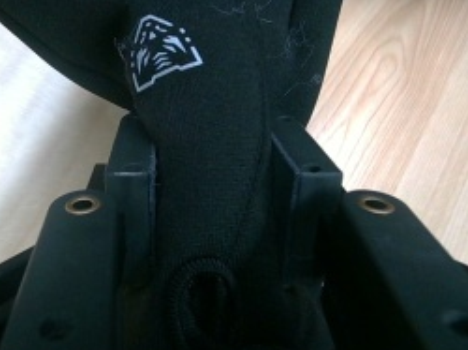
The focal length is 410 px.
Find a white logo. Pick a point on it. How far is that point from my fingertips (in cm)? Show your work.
Where the fingertips would meet: at (214, 173), depth ~ 11.2 cm
White logo: at (158, 64), depth ~ 9.3 cm
Forward = object depth - fingertip depth = 9.3 - 11.2 = -1.9 cm
Right of the fingertips ~ -1.5 cm
Down from the fingertips ~ -2.6 cm
Straight-line distance = sqrt(forward**2 + right**2 + down**2) = sqrt((-1.9)**2 + (-1.5)**2 + (-2.6)**2) = 3.6 cm
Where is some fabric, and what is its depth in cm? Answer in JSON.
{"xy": [214, 169], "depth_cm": 8.7}
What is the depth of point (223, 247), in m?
0.083
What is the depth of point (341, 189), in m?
0.082
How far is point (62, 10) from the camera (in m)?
0.099
